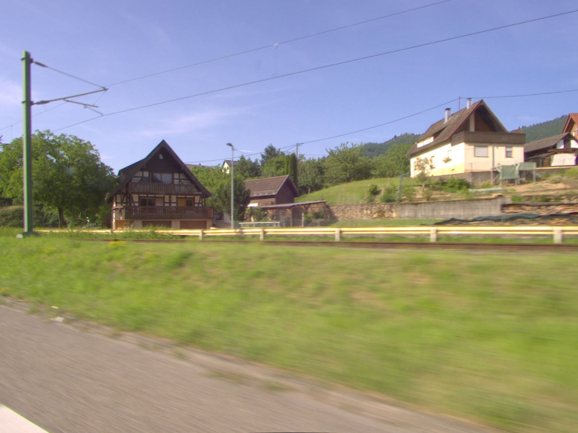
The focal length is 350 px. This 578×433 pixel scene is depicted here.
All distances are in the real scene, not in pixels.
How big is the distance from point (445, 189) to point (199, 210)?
26.0 metres

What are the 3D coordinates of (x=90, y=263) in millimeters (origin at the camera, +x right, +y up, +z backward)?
(-4947, -1133, -8838)

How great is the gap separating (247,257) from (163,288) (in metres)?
1.76

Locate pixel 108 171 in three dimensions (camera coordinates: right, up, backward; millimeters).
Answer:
(-23726, 5691, -46833)

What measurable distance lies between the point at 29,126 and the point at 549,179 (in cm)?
4355

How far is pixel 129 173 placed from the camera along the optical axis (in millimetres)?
35869

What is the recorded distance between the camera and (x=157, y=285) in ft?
21.9

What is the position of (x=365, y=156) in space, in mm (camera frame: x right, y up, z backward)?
(11877, 8965, -55227)

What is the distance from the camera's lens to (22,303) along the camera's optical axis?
6753 mm

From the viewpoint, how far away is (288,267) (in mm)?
6553

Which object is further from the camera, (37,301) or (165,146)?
(165,146)

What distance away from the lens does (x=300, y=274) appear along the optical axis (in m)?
6.30

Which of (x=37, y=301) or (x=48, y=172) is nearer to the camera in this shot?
(x=37, y=301)

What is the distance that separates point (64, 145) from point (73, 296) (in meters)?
44.2

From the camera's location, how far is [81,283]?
23.3 feet

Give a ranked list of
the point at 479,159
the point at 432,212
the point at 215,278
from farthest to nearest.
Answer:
the point at 479,159, the point at 432,212, the point at 215,278

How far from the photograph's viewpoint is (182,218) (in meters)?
36.1

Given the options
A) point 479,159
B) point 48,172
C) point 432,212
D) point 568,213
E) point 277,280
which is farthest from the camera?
point 479,159

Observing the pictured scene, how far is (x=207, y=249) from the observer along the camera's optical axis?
328 inches

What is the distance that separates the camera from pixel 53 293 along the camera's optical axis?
22.0 ft

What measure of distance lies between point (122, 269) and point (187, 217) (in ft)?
94.5

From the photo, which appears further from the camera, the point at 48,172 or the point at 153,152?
the point at 48,172

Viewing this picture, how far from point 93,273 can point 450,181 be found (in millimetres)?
37758
